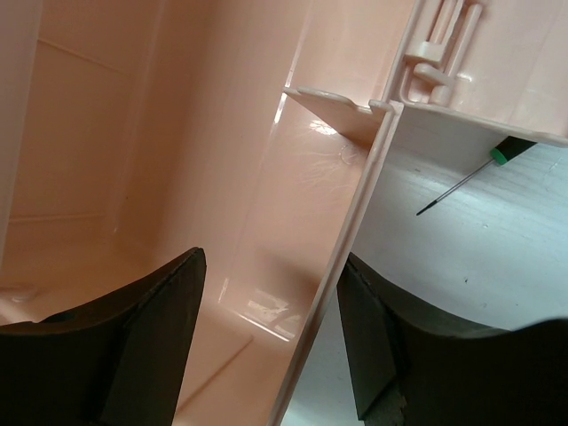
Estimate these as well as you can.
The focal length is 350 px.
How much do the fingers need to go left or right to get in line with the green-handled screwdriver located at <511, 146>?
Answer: 4.9 in to the right
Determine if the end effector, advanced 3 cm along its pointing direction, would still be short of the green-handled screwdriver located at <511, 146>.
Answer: yes
